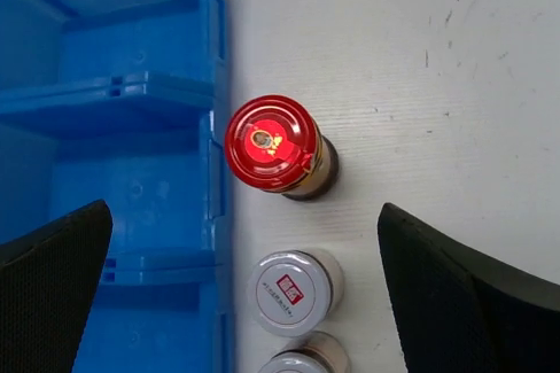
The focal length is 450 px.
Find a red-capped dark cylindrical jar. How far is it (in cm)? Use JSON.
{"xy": [278, 152], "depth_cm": 29.8}
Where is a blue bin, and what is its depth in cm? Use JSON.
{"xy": [96, 83], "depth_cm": 38.1}
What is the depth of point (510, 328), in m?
0.069
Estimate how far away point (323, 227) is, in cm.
41.8
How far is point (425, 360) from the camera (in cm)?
10.5
